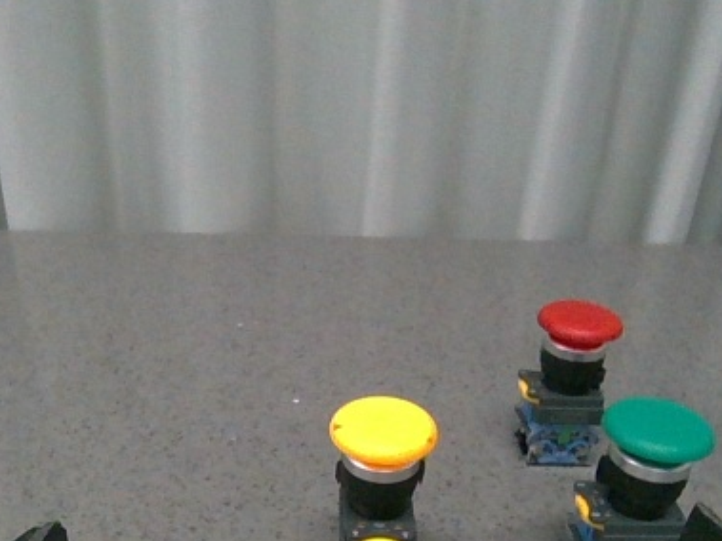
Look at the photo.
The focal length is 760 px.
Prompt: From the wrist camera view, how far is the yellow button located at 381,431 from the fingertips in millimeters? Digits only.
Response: 168

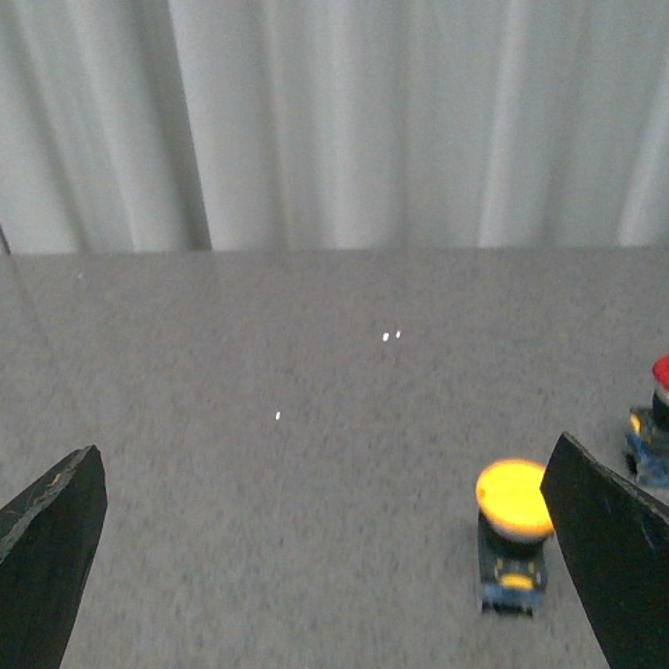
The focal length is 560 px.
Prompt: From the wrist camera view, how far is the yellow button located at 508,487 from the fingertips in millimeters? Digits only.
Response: 181

